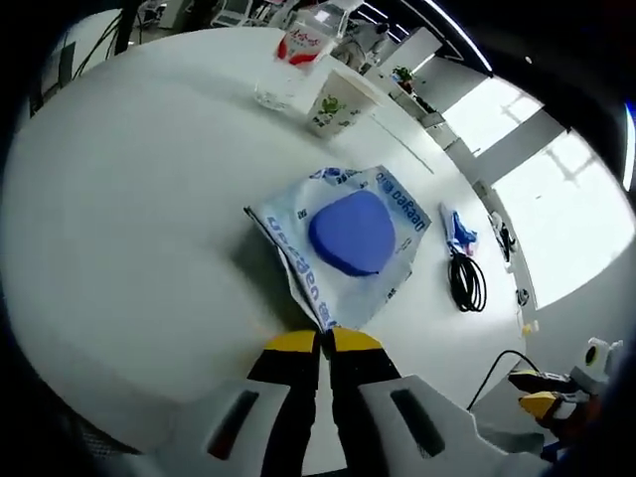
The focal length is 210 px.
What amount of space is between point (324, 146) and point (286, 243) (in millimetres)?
156

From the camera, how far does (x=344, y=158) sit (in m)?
0.25

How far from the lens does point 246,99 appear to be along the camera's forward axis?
7.84 inches

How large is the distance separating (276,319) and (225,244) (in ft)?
0.19

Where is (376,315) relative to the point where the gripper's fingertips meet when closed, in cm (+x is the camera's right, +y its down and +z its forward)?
(4.6, 1.7, 4.2)

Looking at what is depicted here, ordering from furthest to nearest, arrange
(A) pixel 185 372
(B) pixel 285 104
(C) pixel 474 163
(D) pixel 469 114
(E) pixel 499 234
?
1. (D) pixel 469 114
2. (C) pixel 474 163
3. (E) pixel 499 234
4. (B) pixel 285 104
5. (A) pixel 185 372

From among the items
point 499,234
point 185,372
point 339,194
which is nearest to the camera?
point 185,372

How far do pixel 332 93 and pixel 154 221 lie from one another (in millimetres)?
208

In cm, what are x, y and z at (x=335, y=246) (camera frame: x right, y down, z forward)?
(0.8, 0.7, 15.0)

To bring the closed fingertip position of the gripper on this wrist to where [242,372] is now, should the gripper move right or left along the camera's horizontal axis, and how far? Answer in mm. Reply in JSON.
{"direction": "left", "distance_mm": 43}

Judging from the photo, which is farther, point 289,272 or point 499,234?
point 499,234

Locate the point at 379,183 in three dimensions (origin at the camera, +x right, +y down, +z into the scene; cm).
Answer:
(6.0, -5.9, 22.1)

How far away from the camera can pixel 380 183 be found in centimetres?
22.2

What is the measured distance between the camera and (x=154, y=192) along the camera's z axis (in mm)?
104

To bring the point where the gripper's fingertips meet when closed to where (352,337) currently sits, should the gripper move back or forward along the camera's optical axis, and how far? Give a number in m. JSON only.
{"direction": "back", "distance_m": 0.031}

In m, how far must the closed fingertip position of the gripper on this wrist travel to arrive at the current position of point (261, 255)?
0.06

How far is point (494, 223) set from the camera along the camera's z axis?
124.2 centimetres

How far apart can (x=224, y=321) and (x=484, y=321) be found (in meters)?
0.48

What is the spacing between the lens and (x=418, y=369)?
165 mm

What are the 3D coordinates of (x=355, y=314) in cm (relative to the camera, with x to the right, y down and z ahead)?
(2.2, 5.5, 14.1)

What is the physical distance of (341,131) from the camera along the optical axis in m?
0.23

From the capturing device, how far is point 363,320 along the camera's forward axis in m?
0.14

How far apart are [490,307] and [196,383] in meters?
0.59

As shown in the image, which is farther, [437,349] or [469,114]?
[469,114]

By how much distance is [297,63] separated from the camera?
161 mm

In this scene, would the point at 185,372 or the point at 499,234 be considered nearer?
the point at 185,372

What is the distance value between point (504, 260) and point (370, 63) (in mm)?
2834
